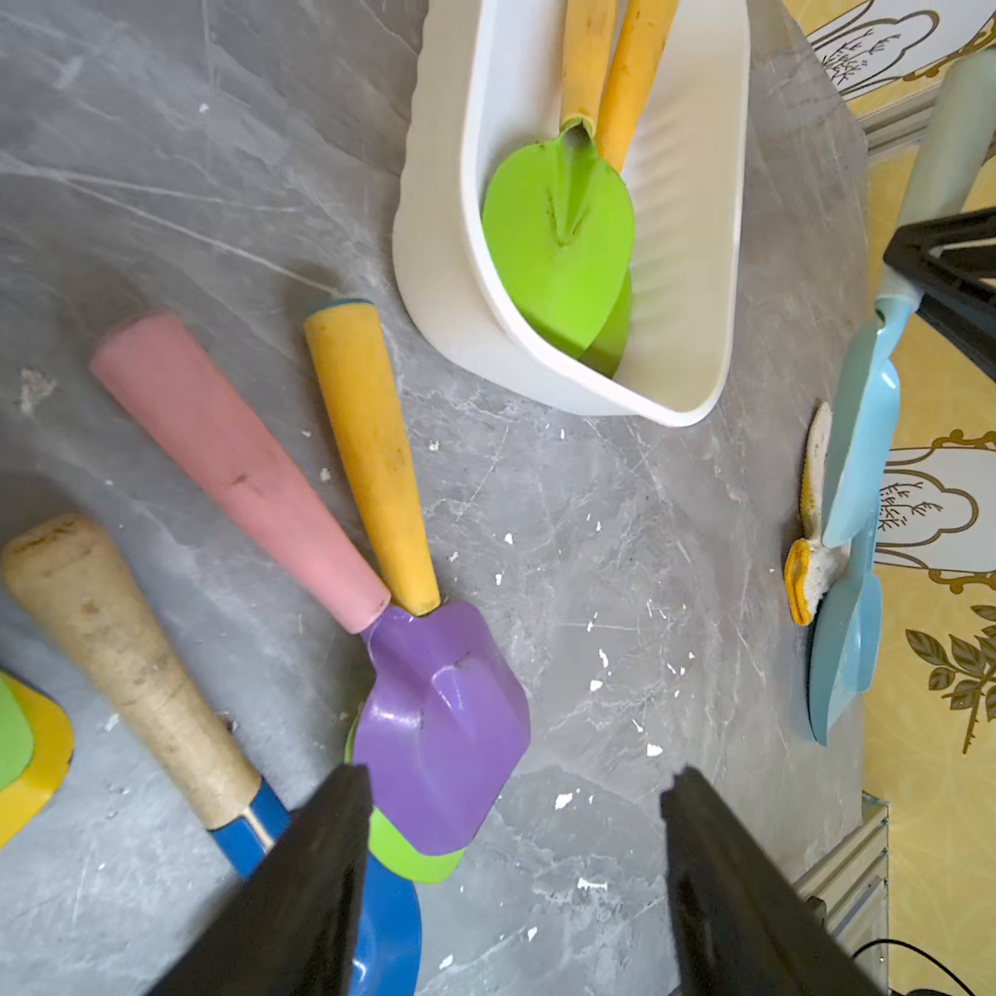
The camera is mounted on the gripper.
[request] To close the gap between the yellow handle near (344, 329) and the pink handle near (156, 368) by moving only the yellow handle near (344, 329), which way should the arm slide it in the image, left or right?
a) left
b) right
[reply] a)
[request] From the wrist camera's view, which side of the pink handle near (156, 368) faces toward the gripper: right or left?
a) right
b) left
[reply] a)
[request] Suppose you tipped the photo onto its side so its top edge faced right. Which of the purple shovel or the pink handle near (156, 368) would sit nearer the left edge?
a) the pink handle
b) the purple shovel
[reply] b)
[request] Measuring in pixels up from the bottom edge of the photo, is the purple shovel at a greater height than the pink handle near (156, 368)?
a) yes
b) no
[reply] b)
